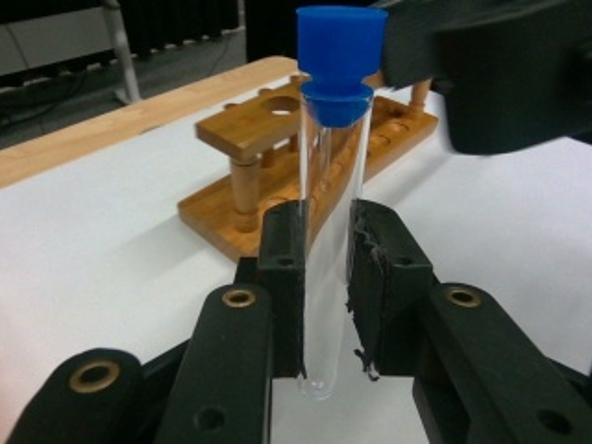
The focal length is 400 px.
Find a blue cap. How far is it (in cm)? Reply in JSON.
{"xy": [339, 30], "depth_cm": 5.7}
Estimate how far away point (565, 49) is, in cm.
7.7
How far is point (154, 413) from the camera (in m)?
0.064
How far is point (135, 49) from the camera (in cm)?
208.9
